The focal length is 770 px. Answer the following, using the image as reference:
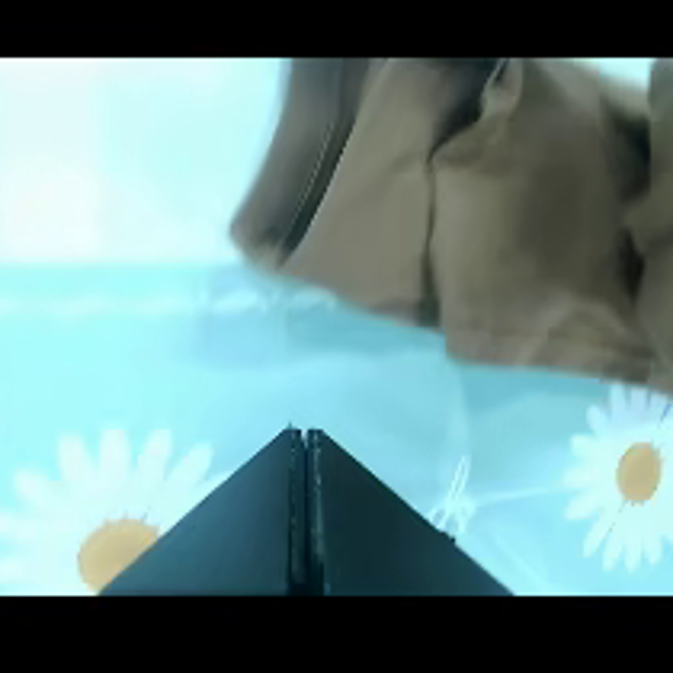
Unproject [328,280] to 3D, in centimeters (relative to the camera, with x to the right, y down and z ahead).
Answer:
(-0.4, -2.6, 36.4)

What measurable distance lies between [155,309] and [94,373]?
0.04m

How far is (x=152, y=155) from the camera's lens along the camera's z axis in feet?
1.06

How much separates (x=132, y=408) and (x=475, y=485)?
0.615 ft

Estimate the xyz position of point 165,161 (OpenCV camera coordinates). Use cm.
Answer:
(-7.3, -7.4, 32.7)

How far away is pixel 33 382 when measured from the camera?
308 mm

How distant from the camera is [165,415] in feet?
1.09

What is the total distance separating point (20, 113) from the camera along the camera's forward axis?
300 mm

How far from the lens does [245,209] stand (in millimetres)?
344

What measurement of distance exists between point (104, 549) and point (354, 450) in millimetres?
124

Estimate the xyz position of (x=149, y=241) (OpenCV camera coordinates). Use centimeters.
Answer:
(-8.0, -4.0, 32.6)

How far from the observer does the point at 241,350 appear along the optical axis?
347 millimetres

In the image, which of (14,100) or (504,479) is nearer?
(14,100)

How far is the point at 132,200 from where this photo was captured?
12.66 inches

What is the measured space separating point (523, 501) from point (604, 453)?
0.06 m

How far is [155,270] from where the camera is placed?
0.33 metres

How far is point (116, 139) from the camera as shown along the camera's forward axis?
31.7 cm

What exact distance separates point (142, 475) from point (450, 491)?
162 mm

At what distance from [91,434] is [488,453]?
0.678 feet
